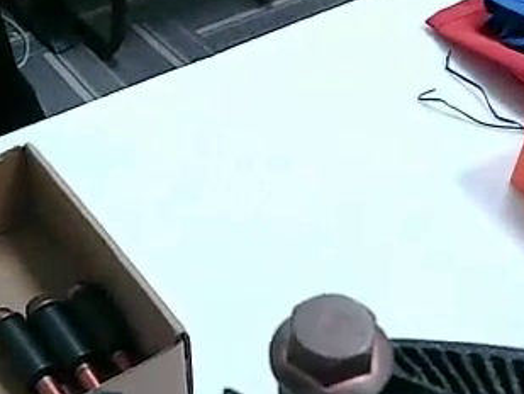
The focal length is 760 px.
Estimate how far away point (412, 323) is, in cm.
36.7
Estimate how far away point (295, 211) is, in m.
0.42
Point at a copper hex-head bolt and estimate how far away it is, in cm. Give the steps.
Location: (329, 354)
Endpoints: (270, 363), (376, 393)
Size in the image = sqrt((376 - 270)^2 + (393 - 363)^2) = 110 px
True size: about 1.9 cm
Depth = focal length * true size / size in the image = 760 * 1.9 / 110 = 13.1 cm
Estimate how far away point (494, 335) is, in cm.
35.9
